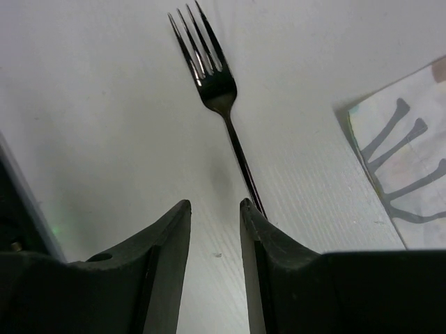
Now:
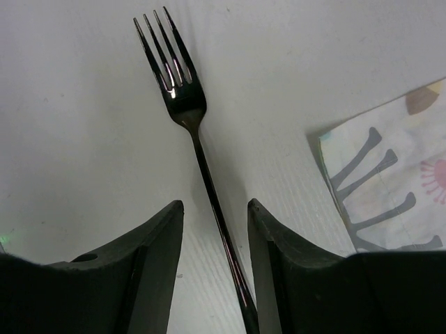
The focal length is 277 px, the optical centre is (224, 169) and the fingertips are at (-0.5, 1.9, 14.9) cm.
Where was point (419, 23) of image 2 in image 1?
out of view
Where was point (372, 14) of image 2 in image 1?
out of view
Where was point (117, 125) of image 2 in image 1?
[154, 116]
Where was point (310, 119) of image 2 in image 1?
[337, 95]
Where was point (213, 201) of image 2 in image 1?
[248, 179]
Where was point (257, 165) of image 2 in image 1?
[288, 144]
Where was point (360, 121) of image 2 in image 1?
[388, 93]
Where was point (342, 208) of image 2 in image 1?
[374, 179]
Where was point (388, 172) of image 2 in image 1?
[419, 141]
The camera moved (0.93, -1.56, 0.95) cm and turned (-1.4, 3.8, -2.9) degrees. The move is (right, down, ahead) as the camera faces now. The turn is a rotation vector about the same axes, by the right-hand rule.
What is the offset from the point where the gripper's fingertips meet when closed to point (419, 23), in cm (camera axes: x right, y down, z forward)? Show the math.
Match in image 1: out of view, so can't triangulate
Depth by eye ≈ 13.4 cm
Right of the camera ≈ 9.6 cm
Down from the camera ≈ -7.2 cm
From the fingertips = (right, down, depth) - fingertips = (9.6, -7.2, 13.4) - (-0.5, 1.9, 14.9) = (10.1, -9.1, -1.5) cm
Is that point where the fingertips would close? no
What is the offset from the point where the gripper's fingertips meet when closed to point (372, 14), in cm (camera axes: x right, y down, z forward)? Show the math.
Match in image 1: out of view, so can't triangulate
Depth by eye ≈ 13.7 cm
Right of the camera ≈ 7.5 cm
Down from the camera ≈ -7.8 cm
From the fingertips = (right, down, depth) - fingertips = (7.5, -7.8, 13.7) - (-0.5, 1.9, 14.9) = (8.0, -9.7, -1.2) cm
Is that point where the fingertips would close? no
